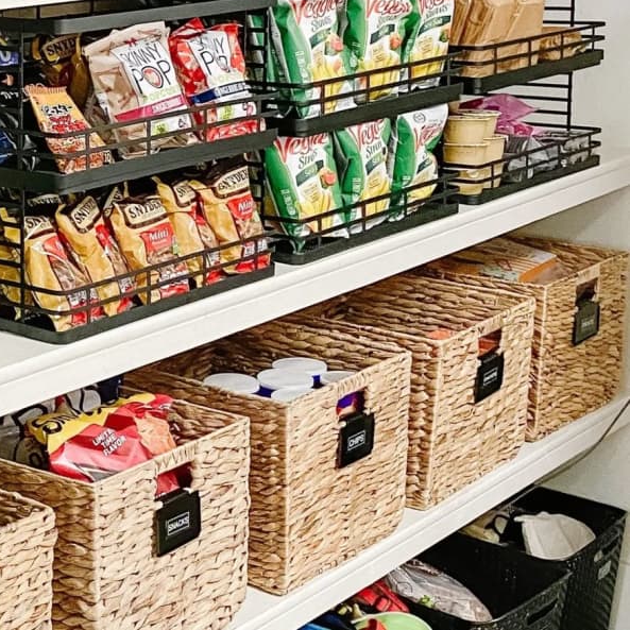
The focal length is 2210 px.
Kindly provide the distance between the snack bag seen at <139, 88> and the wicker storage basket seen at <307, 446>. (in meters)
0.596 m
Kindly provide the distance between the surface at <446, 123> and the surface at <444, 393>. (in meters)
0.455 m
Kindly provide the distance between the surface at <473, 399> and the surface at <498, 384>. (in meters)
0.091 m
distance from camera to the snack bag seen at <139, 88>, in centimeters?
289.8 cm
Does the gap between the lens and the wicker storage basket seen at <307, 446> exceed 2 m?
yes
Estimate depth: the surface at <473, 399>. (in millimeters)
3512 mm
